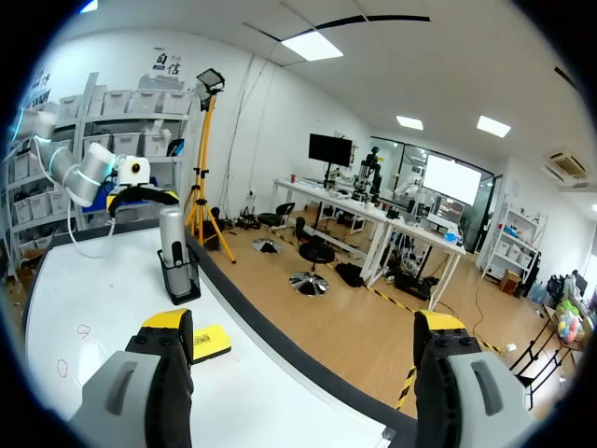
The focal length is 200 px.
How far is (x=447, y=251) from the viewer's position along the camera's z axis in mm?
1305

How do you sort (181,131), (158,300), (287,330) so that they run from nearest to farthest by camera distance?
(158,300) < (287,330) < (181,131)

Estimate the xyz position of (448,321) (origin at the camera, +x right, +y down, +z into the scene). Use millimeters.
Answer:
(69, 44, 67)

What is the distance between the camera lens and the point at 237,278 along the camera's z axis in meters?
1.677

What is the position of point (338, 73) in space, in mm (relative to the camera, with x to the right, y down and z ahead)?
(569, -2537, 2448)

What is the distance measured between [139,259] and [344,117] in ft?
15.750

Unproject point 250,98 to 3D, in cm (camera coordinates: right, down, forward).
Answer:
(-76.7, -188.1, 232.8)

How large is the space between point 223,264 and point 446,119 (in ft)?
14.473

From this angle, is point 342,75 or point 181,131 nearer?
point 181,131

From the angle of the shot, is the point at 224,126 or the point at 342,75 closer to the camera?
the point at 224,126

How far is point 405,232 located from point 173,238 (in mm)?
1674

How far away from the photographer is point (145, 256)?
1.418 ft

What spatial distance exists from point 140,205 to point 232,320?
174.9cm

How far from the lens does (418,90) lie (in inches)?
83.64

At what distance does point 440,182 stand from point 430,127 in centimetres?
302.8

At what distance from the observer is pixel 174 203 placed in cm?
35.4

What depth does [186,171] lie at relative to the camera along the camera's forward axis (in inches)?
80.97

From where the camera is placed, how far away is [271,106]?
2654mm

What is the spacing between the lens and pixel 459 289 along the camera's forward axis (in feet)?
6.746

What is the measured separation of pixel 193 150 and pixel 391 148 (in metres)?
5.084

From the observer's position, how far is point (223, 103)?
6.801ft

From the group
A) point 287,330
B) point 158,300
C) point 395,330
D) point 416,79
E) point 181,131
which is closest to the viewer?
point 158,300

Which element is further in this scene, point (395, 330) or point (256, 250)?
point (256, 250)
